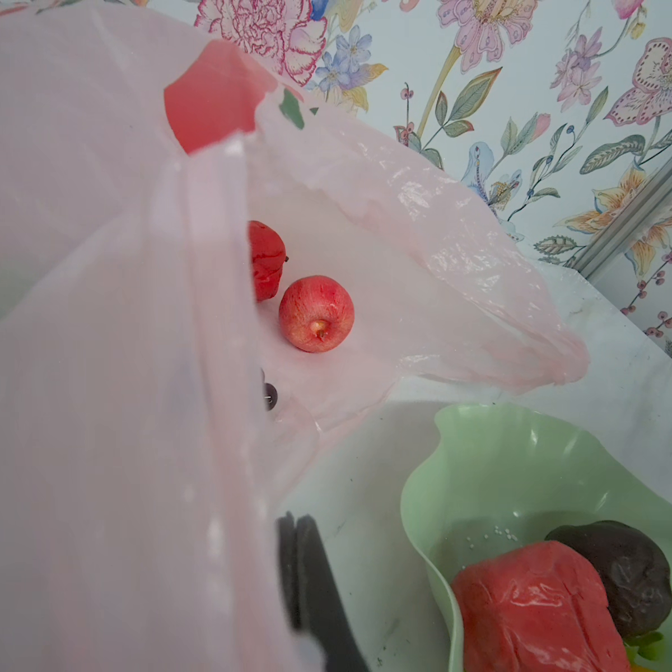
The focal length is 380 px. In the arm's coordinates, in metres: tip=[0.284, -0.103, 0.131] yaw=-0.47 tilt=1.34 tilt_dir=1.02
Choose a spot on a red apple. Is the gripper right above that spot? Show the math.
Red apple: pixel (318, 304)
Going straight down, the gripper lands at: (204, 658)
Gap right in the image ≈ 0.046 m
Gap up in the image ≈ 0.197 m
Image right, in the arm's axes = (cos(yaw), sin(yaw)) = (cos(-0.47), sin(-0.47)) = (0.892, -0.453)
Image up, in the arm's axes = (-sin(yaw), cos(yaw)) = (0.453, 0.892)
Move = gap right · image right + gap up · image up = 0.046 · (0.892, -0.453) + 0.197 · (0.453, 0.892) = (0.130, 0.155) m
Goal = tip + move = (0.284, -0.103) + (0.130, 0.155) = (0.414, 0.052) m
Length of the move = √(0.130² + 0.155²) = 0.202 m
Lined up (within 0.02 m)? 0.202 ≥ 0.02, so no
